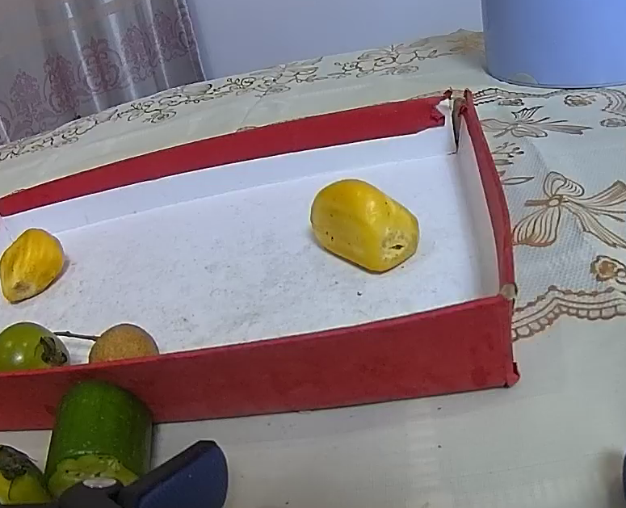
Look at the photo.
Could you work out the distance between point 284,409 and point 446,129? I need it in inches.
7.8
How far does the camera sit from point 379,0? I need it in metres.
1.155
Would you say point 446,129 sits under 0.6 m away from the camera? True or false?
True
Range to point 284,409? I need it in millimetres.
188
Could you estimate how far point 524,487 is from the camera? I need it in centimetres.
14.3
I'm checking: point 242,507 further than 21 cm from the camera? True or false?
False
